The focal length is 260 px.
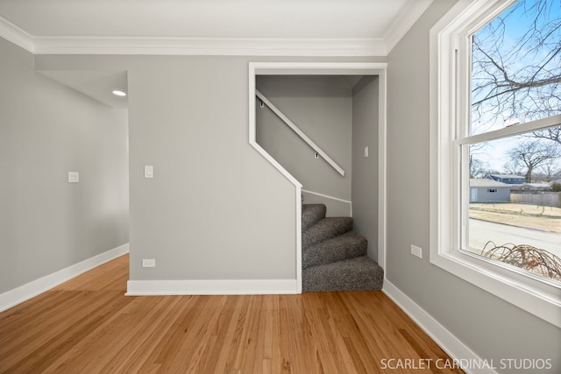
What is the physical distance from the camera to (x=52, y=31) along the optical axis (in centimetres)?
245

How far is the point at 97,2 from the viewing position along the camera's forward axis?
6.70 feet

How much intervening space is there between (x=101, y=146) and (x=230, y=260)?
2474 millimetres

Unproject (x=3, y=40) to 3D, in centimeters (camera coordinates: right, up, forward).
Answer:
(-246, 130, 233)

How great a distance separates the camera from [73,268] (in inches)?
120

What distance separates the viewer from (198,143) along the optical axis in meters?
2.64

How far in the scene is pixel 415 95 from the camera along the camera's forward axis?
6.88ft

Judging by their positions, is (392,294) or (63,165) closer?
(392,294)

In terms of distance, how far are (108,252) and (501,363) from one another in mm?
4266

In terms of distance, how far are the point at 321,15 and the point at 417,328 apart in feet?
8.59

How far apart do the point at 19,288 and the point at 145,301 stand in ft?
3.82

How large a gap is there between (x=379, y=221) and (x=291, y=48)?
1.97 meters

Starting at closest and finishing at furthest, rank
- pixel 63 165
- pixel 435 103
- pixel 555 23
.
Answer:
pixel 555 23 → pixel 435 103 → pixel 63 165

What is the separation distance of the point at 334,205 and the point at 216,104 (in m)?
2.05

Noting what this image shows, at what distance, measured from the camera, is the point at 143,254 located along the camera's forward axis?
2625mm

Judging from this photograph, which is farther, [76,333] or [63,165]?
[63,165]

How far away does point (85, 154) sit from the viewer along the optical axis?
325 cm

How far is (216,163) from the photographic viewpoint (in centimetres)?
265

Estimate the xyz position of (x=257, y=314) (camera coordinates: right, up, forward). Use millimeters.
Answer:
(-195, -1075, 2203)

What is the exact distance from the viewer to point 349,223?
136 inches

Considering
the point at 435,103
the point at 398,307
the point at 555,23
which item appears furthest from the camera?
the point at 398,307

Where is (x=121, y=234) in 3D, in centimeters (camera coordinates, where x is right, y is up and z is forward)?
(-243, -72, 400)
